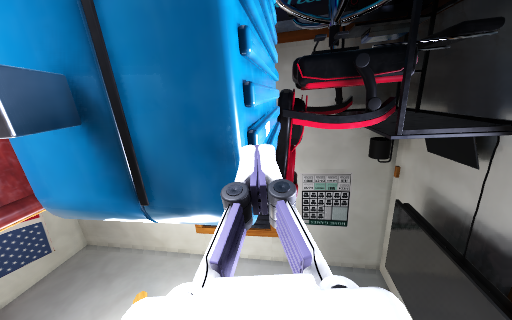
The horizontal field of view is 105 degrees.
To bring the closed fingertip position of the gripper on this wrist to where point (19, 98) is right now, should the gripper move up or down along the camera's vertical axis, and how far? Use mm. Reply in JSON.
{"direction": "up", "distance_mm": 43}

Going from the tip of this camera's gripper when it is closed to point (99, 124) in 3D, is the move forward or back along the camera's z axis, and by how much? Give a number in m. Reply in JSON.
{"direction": "forward", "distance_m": 0.034}

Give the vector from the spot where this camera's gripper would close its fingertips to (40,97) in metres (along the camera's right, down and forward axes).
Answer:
(-0.144, -0.048, -0.006)

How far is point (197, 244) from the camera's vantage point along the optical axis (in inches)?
107.92

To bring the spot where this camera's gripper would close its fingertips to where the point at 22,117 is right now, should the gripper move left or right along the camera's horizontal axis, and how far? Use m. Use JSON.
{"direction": "left", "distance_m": 0.140}

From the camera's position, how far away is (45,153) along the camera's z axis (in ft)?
0.62

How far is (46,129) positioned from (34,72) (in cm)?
3.7

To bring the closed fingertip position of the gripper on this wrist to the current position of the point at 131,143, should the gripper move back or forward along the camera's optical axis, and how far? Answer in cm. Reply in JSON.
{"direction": "forward", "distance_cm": 3.3}

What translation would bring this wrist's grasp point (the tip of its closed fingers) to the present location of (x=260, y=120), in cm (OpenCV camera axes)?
(0.4, -5.4, 10.2)

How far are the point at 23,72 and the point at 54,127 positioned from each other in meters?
0.04

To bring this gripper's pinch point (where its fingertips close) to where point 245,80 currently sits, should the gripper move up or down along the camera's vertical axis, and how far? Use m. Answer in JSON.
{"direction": "up", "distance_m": 0.078}

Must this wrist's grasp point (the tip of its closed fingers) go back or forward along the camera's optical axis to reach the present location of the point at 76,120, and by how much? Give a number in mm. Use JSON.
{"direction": "forward", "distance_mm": 24}

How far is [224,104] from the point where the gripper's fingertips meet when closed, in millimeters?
55

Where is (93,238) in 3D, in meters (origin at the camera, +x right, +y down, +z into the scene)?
(-2.525, 1.220, 3.057)

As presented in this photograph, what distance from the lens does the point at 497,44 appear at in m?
0.98

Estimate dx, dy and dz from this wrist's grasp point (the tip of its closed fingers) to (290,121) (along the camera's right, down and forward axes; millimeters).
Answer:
(172, -200, 854)

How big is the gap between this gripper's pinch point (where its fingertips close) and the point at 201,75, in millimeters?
80

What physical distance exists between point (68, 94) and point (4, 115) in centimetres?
5.5

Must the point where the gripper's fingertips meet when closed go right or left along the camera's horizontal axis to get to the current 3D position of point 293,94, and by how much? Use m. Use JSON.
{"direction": "right", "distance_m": 0.183}

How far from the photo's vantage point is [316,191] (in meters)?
2.19
